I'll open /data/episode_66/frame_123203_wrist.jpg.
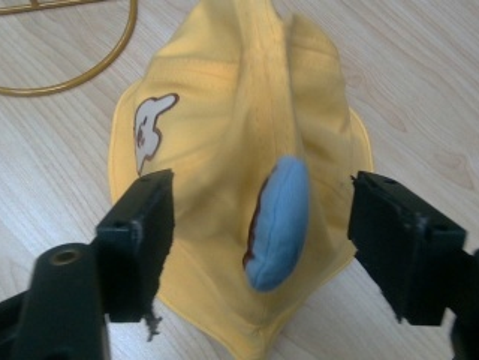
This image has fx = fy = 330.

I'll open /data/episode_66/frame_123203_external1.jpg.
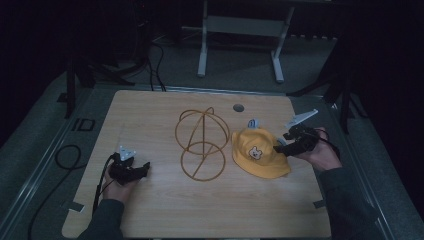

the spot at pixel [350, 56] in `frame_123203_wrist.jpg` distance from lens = 28.0 centimetres
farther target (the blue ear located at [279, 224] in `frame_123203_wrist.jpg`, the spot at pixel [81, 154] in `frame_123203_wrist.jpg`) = the spot at pixel [81, 154] in `frame_123203_wrist.jpg`
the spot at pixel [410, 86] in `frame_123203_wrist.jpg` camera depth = 27.9 centimetres
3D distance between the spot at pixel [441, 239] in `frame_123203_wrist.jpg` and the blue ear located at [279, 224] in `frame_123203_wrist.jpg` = 4.4 centimetres
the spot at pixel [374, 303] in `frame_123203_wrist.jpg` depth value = 23.0 centimetres
